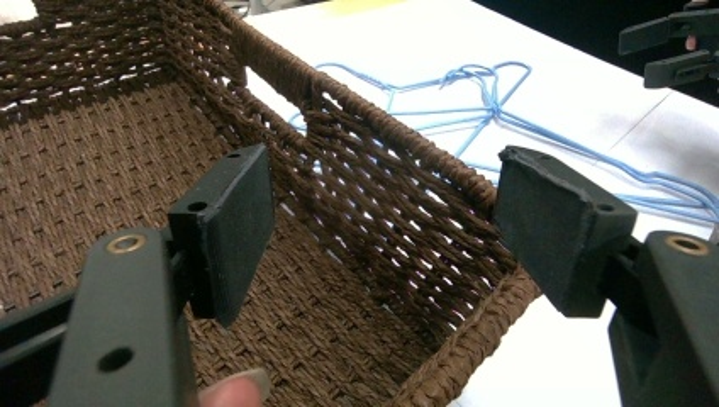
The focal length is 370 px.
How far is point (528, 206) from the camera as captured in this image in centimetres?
9.6

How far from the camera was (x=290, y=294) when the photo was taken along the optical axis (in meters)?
0.23

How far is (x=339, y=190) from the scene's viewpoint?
21.9 cm

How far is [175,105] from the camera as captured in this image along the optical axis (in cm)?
34.0

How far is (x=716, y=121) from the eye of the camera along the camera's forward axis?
0.46 m

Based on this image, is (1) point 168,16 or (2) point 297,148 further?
(1) point 168,16

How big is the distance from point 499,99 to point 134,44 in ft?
1.27

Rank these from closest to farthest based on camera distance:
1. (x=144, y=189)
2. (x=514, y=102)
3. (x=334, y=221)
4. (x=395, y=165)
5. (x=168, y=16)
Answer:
(x=395, y=165)
(x=334, y=221)
(x=144, y=189)
(x=168, y=16)
(x=514, y=102)

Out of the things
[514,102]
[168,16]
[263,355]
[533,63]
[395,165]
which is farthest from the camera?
[533,63]

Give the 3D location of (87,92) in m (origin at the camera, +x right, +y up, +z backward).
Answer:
(-0.246, 0.101, -0.330)

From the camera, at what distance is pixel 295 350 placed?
0.679ft

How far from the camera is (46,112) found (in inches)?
12.16

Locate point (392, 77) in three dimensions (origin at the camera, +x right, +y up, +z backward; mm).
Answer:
(39, 150, -437)

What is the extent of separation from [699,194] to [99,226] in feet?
1.71

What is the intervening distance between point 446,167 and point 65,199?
0.26m

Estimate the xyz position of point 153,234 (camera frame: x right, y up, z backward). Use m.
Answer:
(-0.043, -0.006, -0.076)

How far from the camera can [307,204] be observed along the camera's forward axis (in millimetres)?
256

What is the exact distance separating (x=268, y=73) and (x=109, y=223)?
0.15 meters

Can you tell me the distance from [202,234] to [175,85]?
34.4cm

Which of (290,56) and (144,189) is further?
(144,189)

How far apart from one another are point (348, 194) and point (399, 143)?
54 mm

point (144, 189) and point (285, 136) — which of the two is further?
point (144, 189)

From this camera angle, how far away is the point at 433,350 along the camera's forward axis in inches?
8.54
